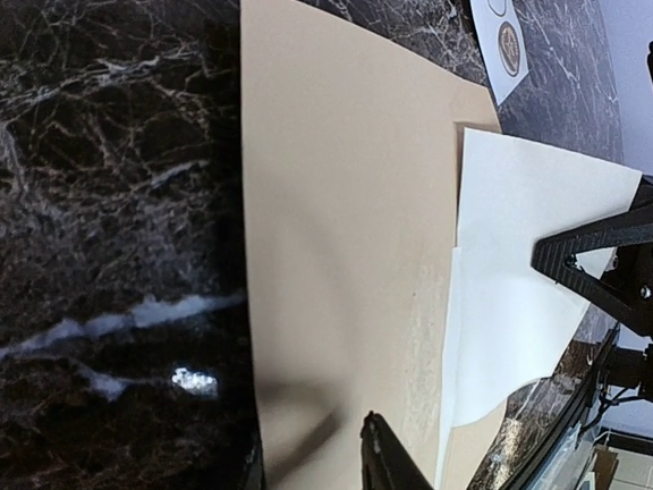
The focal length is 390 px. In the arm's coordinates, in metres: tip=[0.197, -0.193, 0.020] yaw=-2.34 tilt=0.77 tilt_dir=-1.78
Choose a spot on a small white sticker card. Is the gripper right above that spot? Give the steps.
Small white sticker card: pixel (498, 26)
Spot straight below the gripper: (295, 420)
Offset right in the picture ≈ 0.138 m
Offset up in the picture ≈ 0.157 m
Picture right, in the arm's axes = (cos(yaw), sin(yaw)) = (cos(-2.34), sin(-2.34)) = (-0.696, -0.718)
Picture up, in the arm's axes = (-sin(yaw), cos(yaw)) = (0.718, -0.696)
Move = offset right · picture right + offset up · picture up = 0.138 · (-0.696, -0.718) + 0.157 · (0.718, -0.696) = (0.017, -0.208) m
New position = tip + move = (0.197, -0.193) + (0.017, -0.208) = (0.214, -0.401) m
Length of the move = √(0.017² + (-0.208)²) = 0.209 m
Lined up (within 0.02 m)? 0.209 ≥ 0.02, so no
